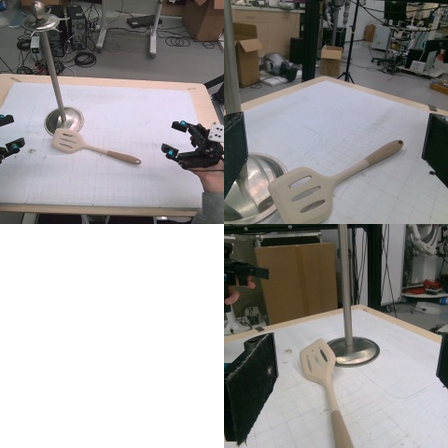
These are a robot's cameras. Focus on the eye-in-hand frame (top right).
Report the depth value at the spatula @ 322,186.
31 cm
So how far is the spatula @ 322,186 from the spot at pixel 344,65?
349 cm
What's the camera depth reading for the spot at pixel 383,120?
56 cm
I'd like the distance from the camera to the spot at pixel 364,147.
43 cm
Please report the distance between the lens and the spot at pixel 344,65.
366 cm
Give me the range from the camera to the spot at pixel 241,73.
214 cm
